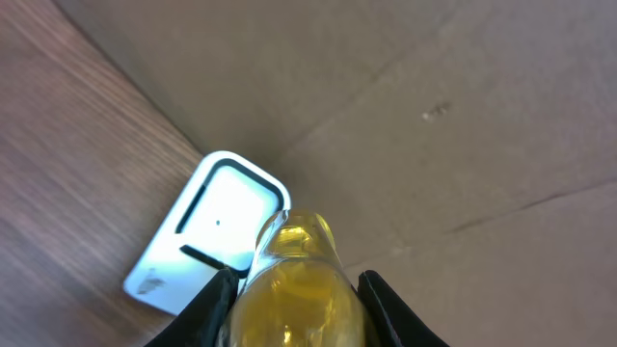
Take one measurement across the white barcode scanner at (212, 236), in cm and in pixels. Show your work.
Physical span: about 13.4 cm
Endpoints: (165, 310), (257, 167)
Span in pixels = sqrt((257 - 165)^2 + (310 - 167)^2) = 170 px
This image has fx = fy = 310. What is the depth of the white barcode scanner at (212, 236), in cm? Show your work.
Distance = focal length * physical span / span in pixels = 310 * 13.4 / 170 = 24.4 cm
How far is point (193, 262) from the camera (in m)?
0.227
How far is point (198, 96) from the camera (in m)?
0.314
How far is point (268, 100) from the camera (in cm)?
27.5
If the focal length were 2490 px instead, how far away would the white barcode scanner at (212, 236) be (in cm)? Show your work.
Distance = focal length * physical span / span in pixels = 2490 * 13.4 / 170 = 196.3 cm
